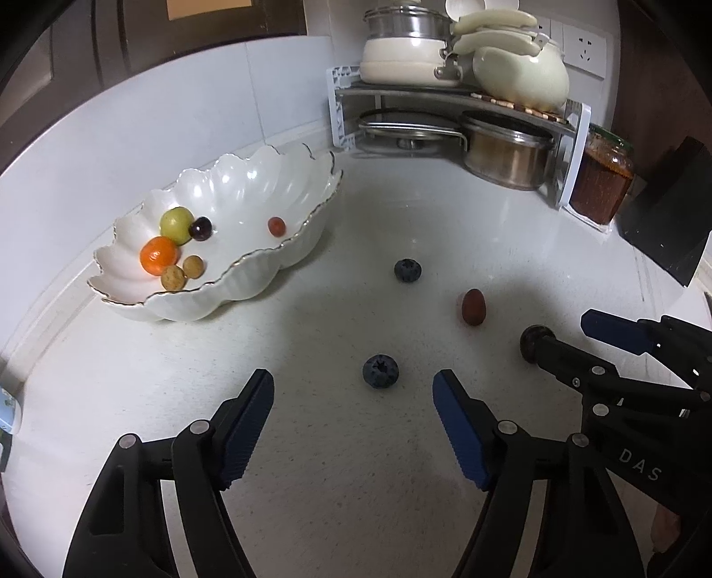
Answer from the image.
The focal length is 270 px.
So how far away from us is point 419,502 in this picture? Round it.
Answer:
12 centimetres
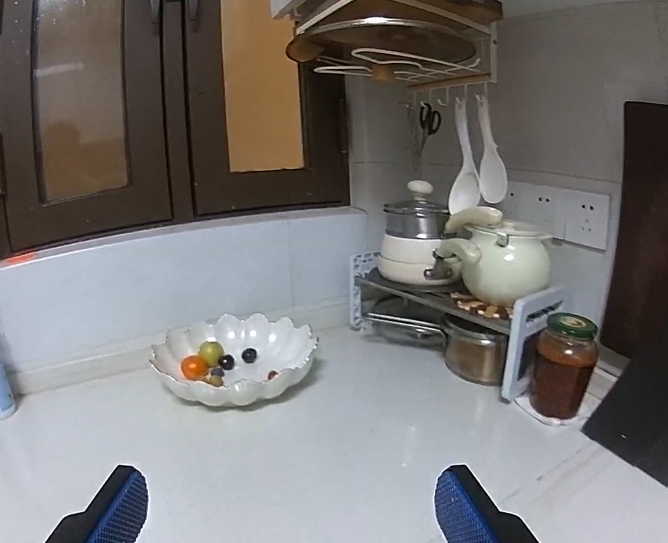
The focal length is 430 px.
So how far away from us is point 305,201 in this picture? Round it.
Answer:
96 centimetres
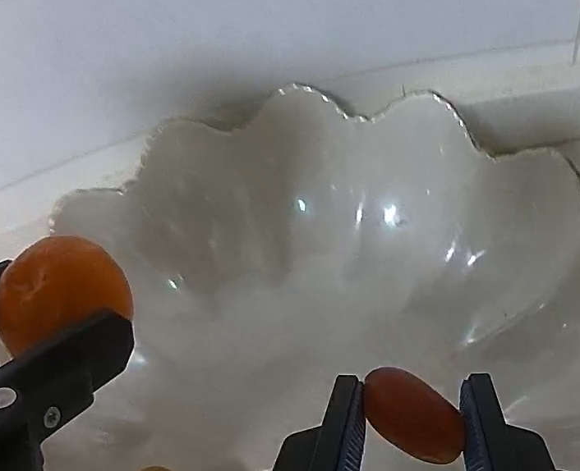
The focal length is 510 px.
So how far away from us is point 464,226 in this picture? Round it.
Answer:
20 centimetres
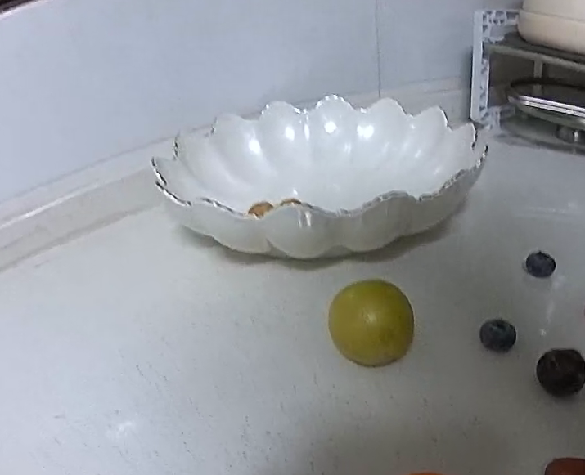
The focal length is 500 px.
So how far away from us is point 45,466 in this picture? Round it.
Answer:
24 centimetres
